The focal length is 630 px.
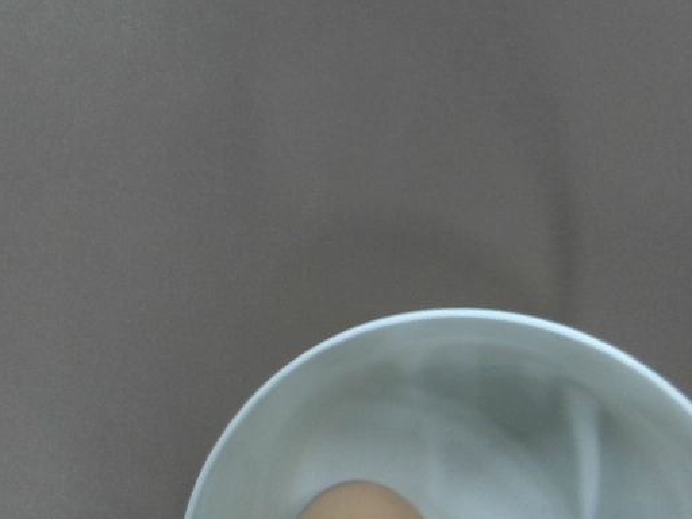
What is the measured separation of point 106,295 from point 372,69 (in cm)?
10.3

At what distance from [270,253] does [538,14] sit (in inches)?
3.86

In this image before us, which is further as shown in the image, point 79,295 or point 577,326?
point 79,295

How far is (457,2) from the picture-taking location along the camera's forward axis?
0.563ft

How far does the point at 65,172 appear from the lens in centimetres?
19.5

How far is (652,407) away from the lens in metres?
0.129

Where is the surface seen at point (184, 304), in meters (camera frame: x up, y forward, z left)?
(-0.013, 0.185, 0.047)

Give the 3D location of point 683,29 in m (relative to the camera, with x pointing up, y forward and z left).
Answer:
(0.060, 0.159, -0.087)

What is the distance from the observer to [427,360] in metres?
0.160

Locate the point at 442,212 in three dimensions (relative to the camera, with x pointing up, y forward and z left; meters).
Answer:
(0.013, 0.170, -0.026)

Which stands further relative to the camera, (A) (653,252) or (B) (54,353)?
(B) (54,353)

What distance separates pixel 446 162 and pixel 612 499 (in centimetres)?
9.5

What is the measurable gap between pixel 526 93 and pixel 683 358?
0.261 ft

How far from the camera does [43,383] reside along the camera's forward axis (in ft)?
0.635

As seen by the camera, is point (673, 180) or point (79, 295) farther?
point (79, 295)

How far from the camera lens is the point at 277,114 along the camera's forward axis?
0.594 feet

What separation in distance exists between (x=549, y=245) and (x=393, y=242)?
41mm

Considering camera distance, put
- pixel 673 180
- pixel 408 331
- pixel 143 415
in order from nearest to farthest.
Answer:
1. pixel 408 331
2. pixel 673 180
3. pixel 143 415

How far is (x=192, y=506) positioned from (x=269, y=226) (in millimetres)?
80

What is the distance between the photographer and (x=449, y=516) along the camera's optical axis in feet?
0.540

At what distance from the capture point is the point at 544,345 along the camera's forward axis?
135 mm

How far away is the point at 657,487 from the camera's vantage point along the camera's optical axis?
14.2cm

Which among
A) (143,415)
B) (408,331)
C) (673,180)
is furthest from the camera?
(143,415)
